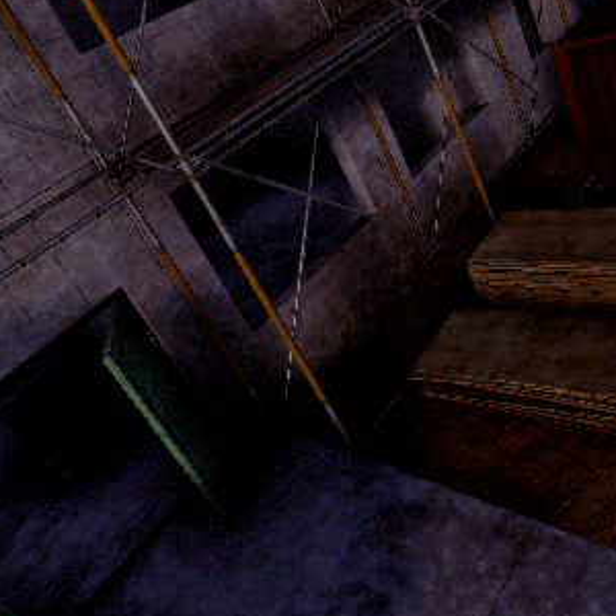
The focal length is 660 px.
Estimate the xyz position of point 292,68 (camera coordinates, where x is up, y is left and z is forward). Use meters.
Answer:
(2.96, 0.16, 7.83)

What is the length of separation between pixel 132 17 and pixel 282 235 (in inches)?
266

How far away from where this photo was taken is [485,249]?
28.4 ft

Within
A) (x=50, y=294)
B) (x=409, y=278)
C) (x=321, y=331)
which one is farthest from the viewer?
(x=409, y=278)

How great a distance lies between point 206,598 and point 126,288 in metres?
3.40

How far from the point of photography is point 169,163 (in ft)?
20.0

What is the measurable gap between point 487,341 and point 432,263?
11.6ft

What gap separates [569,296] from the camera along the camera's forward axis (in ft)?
25.8

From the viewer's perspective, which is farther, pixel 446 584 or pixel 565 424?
pixel 565 424

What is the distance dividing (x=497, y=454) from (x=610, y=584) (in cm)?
190

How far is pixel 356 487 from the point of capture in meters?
7.72

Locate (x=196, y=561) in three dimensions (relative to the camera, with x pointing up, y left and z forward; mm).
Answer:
(-2722, 1156, 7924)

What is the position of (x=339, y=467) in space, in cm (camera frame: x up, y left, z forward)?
(-181, -43, 806)

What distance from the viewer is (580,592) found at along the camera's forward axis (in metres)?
5.76

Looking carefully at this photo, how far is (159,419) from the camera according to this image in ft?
23.3

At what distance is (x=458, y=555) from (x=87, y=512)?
522cm

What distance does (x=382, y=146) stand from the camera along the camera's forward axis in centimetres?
1003

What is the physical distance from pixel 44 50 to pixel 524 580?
7019 millimetres

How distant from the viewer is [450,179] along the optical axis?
11579mm

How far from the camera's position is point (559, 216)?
8.43 meters

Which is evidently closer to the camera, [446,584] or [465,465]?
[446,584]

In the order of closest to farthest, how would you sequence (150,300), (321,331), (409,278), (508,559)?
(508,559) → (150,300) → (321,331) → (409,278)

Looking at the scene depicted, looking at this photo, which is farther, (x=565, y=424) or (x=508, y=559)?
(x=565, y=424)
